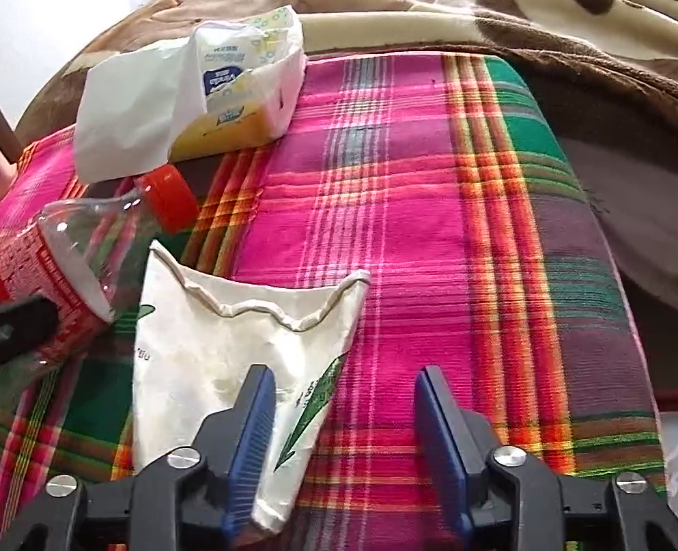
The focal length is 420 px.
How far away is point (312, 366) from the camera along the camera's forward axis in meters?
0.14

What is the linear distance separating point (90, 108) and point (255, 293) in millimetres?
176

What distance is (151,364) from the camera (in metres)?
0.12

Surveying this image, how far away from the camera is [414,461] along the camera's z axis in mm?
114

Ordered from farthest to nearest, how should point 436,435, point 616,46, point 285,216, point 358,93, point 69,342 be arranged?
point 616,46, point 358,93, point 285,216, point 69,342, point 436,435

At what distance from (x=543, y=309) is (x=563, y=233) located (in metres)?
0.04

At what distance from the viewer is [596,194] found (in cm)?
30.9

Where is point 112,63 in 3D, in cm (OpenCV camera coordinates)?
(-14.5, -13.6, 21.7)

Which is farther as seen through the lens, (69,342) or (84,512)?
(69,342)

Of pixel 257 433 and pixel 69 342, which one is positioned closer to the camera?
pixel 257 433

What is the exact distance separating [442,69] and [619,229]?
0.22 metres

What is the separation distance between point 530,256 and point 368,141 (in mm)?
104

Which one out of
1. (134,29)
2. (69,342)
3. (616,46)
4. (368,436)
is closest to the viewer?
(368,436)

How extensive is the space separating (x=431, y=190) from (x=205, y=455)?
142 millimetres

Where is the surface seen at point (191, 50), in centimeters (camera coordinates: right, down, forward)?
(-6.9, -10.5, 16.8)

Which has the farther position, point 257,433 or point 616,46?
point 616,46

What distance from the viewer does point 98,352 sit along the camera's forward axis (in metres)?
0.16

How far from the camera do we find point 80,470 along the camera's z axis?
0.13 meters

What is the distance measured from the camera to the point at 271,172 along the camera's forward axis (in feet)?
0.69

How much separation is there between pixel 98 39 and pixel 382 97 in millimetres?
636

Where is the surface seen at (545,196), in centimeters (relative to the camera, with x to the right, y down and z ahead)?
(9.0, -3.4, 16.5)

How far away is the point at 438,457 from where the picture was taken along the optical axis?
9.1cm

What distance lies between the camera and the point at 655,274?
327 millimetres
